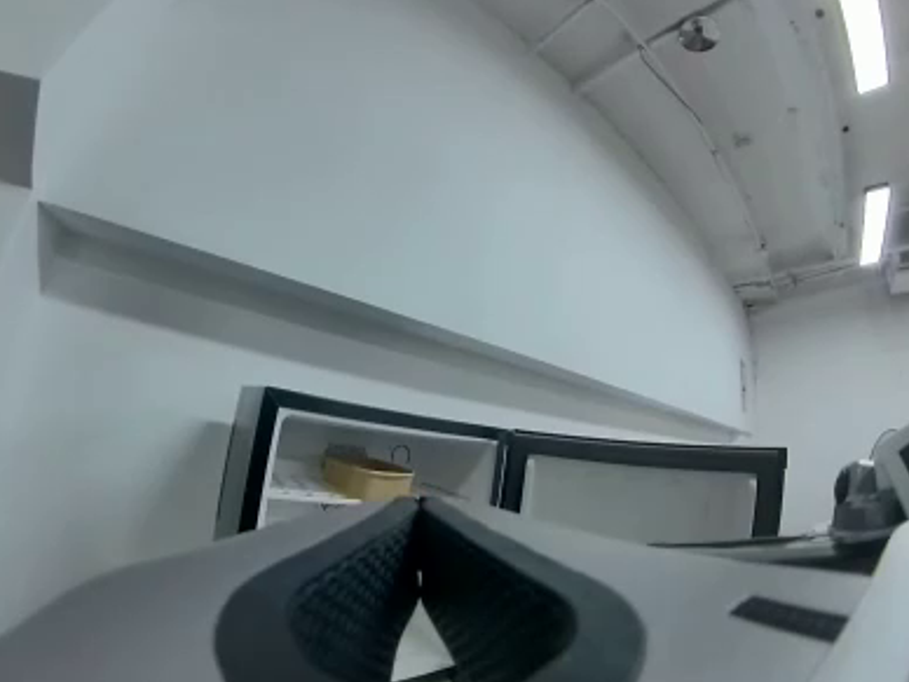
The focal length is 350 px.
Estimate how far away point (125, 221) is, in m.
0.56
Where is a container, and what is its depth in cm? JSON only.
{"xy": [364, 474], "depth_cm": 50.3}
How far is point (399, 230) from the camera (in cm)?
89.1
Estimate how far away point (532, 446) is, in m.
0.54
